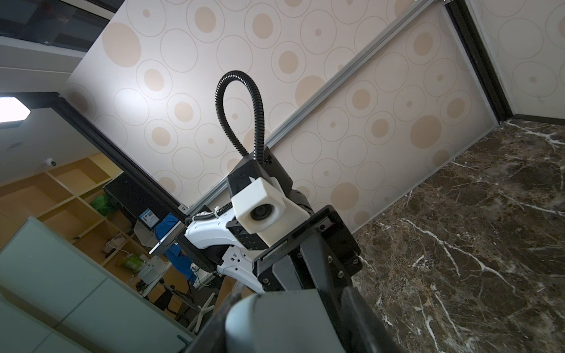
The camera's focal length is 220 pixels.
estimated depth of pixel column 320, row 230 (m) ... 0.222
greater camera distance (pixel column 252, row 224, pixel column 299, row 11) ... pixel column 299, row 11
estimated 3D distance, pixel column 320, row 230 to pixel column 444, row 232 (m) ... 0.487
